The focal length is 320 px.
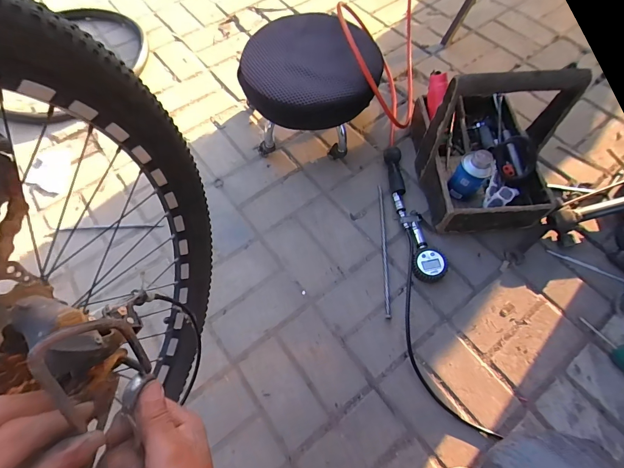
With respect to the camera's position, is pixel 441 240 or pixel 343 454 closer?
pixel 343 454

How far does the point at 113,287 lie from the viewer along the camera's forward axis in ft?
2.32

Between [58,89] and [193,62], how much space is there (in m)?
0.90

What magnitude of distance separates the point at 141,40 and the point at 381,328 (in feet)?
3.70

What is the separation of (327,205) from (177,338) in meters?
0.45

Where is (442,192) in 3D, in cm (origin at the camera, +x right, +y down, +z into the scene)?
(27.6, -8.7, 67.7)

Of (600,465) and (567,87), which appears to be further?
(567,87)

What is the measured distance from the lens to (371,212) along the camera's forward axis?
76.8 cm

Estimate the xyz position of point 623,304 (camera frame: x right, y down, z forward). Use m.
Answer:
(0.630, 0.142, 0.649)

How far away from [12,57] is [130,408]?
0.26 m

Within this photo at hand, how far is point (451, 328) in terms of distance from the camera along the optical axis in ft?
2.12

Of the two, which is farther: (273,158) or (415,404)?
(273,158)

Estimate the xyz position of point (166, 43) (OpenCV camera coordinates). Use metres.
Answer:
(-0.470, -0.619, 1.041)

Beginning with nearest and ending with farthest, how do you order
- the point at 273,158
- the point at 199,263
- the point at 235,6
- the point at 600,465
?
the point at 600,465 < the point at 199,263 < the point at 273,158 < the point at 235,6

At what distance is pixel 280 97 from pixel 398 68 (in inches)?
19.36

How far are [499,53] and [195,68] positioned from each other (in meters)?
0.95

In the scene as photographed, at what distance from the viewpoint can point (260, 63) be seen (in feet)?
2.32

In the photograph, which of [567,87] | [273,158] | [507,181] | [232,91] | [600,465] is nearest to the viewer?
[600,465]

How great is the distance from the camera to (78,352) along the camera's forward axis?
0.20 m

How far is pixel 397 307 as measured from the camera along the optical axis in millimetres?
658

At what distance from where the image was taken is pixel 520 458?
10.02 inches

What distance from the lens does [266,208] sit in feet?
2.58

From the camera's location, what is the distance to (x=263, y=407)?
604 millimetres
